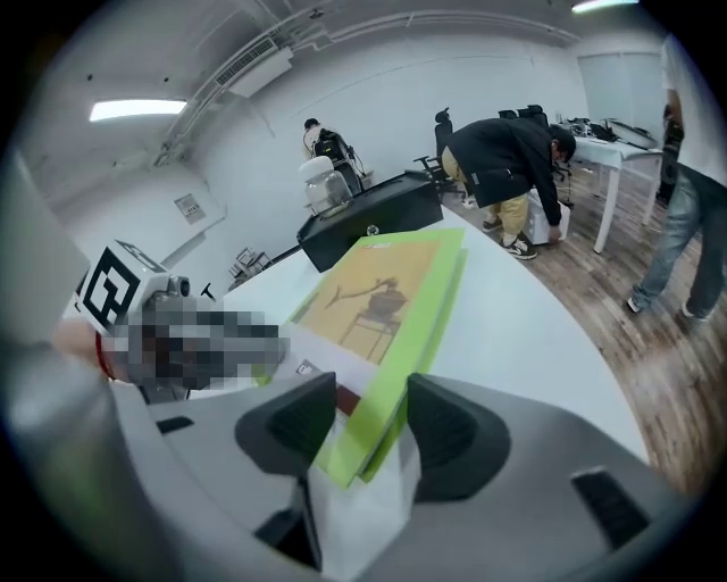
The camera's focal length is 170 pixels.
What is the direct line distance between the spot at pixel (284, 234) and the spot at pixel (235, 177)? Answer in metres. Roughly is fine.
1.5 m.

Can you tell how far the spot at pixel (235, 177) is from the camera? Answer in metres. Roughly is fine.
2.4 m.

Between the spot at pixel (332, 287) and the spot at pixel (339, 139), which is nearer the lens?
The spot at pixel (332, 287).

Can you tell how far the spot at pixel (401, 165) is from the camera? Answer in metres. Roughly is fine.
2.6 m.

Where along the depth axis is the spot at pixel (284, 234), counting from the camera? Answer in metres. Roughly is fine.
3.3 m.

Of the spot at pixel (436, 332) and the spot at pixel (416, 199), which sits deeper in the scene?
The spot at pixel (416, 199).

